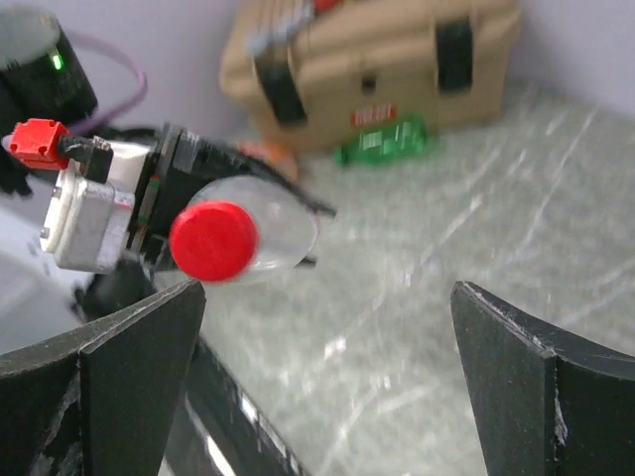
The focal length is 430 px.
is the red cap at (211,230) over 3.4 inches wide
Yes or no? no
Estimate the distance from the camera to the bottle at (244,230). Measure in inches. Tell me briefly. About 7.6 inches from the camera.
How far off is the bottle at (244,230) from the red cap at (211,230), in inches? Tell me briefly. approx 0.6 inches
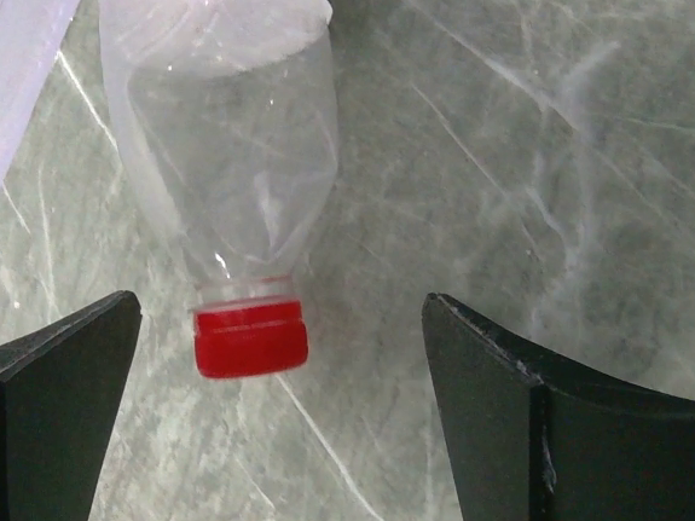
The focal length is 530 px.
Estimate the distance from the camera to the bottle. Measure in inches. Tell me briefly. About 5.6 inches from the camera.
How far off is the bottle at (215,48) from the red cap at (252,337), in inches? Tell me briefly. approx 3.1 inches
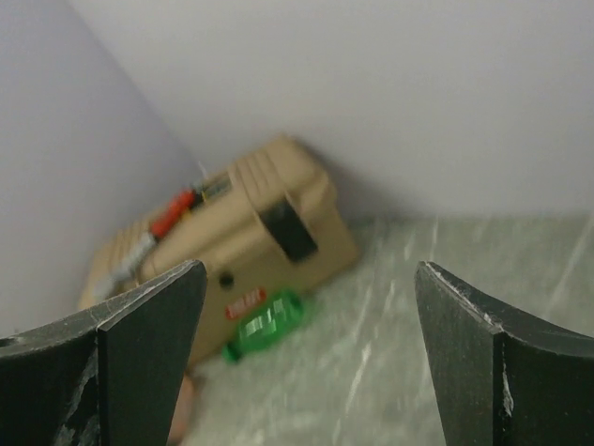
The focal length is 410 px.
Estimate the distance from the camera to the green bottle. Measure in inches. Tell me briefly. About 26.1 inches from the camera.
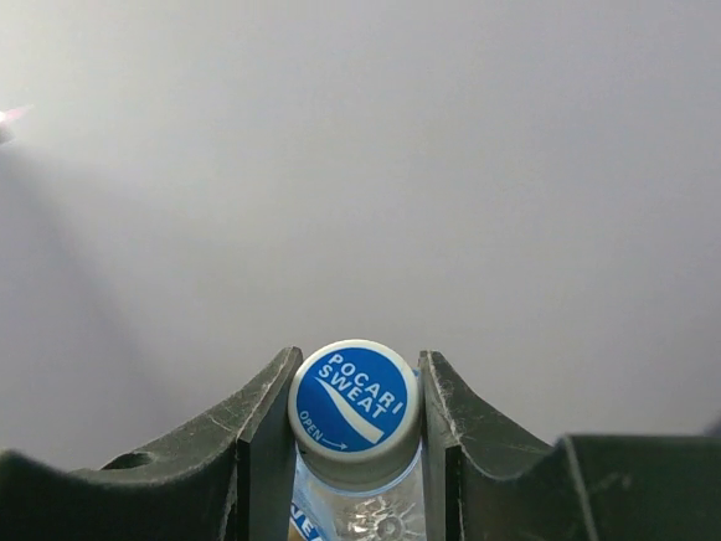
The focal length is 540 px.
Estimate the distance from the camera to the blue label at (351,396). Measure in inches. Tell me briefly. About 4.7 inches from the camera.
